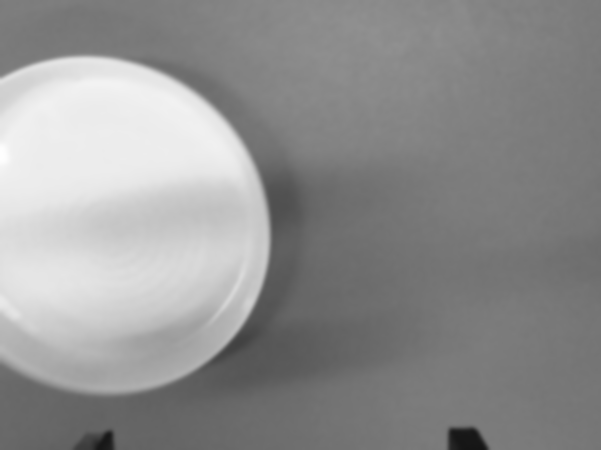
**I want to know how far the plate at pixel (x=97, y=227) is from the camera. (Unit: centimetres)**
about 32.0 centimetres

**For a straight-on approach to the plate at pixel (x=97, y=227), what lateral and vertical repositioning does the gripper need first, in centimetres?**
11.4 centimetres to the left / 4.5 centimetres up

